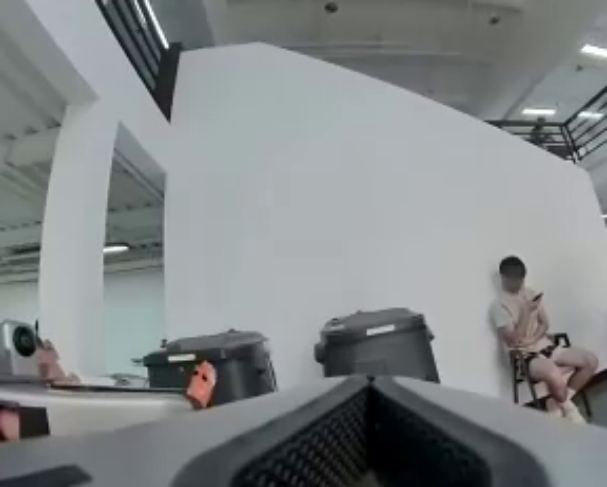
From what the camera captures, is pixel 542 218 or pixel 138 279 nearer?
pixel 542 218

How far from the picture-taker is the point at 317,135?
92.78 inches

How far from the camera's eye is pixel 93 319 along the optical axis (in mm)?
1422

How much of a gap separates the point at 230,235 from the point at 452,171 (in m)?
1.748

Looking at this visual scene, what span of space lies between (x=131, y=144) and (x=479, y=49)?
6647 millimetres

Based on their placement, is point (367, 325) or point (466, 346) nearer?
point (367, 325)

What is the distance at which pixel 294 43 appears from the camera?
5255mm

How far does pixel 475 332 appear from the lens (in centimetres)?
204.2

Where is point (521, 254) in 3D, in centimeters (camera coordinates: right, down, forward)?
(172.0, 11.4, 216.1)

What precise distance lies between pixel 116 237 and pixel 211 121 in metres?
2.481

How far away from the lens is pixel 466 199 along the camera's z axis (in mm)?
2253

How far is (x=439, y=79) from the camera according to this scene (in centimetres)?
616.9

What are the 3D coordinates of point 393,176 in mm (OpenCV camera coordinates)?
(663, -506, 2284)

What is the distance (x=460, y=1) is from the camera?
13.688 ft

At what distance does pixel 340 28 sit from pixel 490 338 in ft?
17.863

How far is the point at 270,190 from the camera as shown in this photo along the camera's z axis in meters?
2.273

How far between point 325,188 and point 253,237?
604mm

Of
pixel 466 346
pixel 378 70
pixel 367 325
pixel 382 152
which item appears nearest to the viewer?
pixel 367 325

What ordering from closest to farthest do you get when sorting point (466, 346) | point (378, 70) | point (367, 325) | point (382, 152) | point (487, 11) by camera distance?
point (367, 325), point (466, 346), point (382, 152), point (487, 11), point (378, 70)

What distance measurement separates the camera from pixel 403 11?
4.524 meters

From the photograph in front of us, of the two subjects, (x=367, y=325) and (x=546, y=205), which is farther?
(x=546, y=205)

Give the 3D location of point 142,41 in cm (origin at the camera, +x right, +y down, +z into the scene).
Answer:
(-147.8, -169.5, 242.0)

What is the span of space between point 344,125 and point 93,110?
169.1 cm
